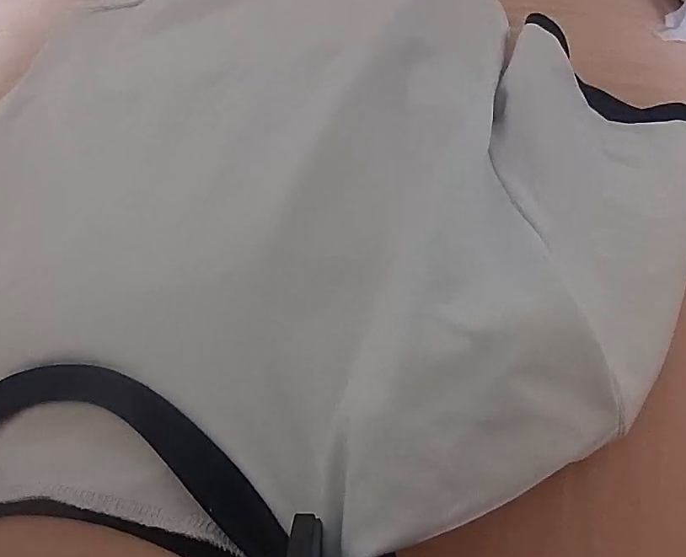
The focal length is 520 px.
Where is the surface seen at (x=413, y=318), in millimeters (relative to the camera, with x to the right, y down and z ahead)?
(17, 10, 127)

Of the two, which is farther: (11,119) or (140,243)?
(11,119)

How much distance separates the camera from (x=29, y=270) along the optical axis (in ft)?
0.647

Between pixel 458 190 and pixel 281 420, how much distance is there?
84 mm

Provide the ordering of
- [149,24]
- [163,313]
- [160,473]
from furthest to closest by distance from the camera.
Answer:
[149,24]
[163,313]
[160,473]

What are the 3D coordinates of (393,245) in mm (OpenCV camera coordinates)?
(14, -10, 149)

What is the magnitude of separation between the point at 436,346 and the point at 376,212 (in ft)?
0.184

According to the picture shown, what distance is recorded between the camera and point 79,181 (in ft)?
0.751

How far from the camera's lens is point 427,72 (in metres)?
0.198

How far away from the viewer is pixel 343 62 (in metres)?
0.217

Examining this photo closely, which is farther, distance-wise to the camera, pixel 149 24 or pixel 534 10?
pixel 149 24

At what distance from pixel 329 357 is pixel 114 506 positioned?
82mm

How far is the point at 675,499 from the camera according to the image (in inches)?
4.48

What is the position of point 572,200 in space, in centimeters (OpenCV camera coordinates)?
(7.0, -2.7, 15.0)

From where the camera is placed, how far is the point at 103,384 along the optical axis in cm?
15.8

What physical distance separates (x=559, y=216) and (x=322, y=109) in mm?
99

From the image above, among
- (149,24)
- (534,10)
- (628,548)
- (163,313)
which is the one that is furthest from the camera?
(149,24)

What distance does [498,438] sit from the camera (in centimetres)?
10.8

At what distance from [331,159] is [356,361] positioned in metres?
0.078

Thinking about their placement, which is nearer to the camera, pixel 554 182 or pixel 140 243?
pixel 554 182

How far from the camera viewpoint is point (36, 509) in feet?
0.474

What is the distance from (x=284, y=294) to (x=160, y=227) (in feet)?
0.212

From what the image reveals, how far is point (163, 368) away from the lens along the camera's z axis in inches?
6.10
